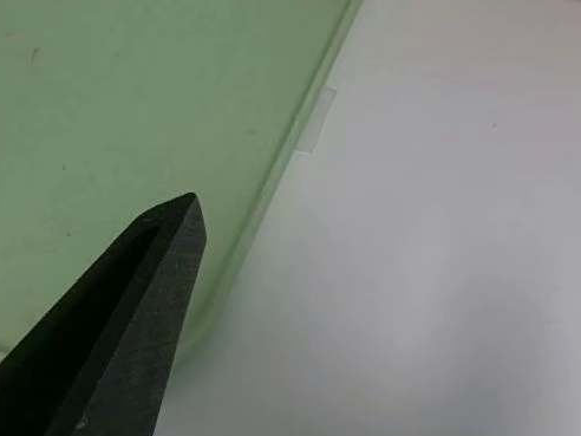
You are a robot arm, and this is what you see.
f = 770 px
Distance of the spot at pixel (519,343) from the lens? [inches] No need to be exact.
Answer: 10
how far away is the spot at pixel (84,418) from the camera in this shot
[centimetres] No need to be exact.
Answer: 8
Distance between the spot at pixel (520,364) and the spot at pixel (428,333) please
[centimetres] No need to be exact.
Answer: 3
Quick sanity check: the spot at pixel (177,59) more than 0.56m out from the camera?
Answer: No.
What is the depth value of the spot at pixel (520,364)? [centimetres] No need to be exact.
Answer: 24
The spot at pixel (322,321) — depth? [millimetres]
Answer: 253
